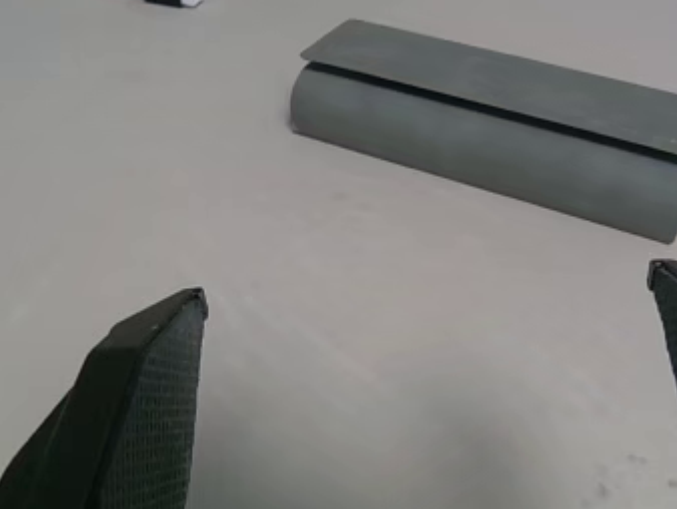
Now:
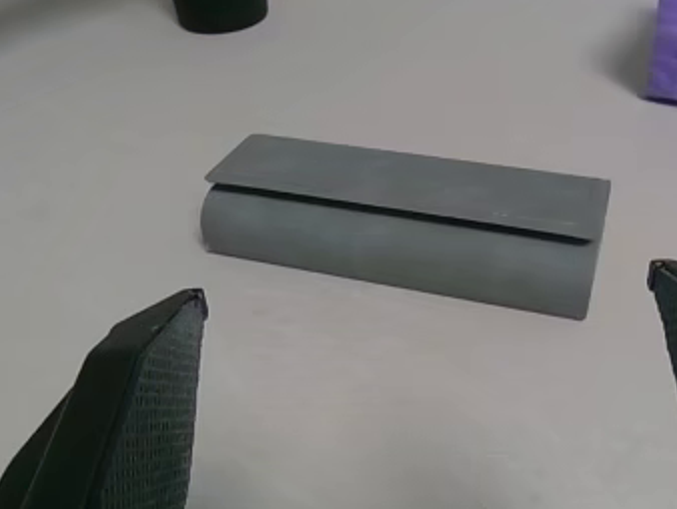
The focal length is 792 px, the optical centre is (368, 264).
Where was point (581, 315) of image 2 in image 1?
[670, 238]
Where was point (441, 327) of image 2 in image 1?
[522, 233]
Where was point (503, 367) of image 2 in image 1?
[581, 279]
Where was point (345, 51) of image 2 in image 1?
out of view
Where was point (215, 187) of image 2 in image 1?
[309, 65]
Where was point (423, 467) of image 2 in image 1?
[488, 364]
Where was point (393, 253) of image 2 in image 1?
[482, 153]
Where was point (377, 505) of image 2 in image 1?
[438, 393]
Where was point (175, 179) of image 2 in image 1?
[267, 60]
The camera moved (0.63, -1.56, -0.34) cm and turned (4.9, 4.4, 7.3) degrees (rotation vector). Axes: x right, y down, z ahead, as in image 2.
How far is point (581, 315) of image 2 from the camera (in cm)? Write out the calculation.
In image 1: (670, 238)
Lens distortion: small
Corrected for the turn = (670, 238) rotated by (-4.9, -4.4, -7.3) degrees = (601, 272)
Shift in y = 272 - 315 = -43 px
Pixels from centre = 272 - 264 = 8 px
Depth = (focal length * move down - pixels from centre * move ahead) / shift = (792 * (-1.56) - 8 * (-0.34)) / (-43) = (-1235.52 - (-2.72)) / (-43) = -1232.8 / (-43) = 28.7 cm
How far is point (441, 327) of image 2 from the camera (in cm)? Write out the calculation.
In image 1: (522, 233)
Lens distortion: small
Corrected for the turn = (522, 233) rotated by (-4.9, -4.4, -7.3) degrees = (459, 285)
Shift in y = 285 - 327 = -42 px
Pixels from centre = 285 - 264 = 21 px
Depth = (focal length * move down - pixels from centre * move ahead) / shift = (792 * (-1.56) - 21 * (-0.34)) / (-42) = (-1235.52 - (-7.14)) / (-42) = -1228.38 / (-42) = 29.2 cm
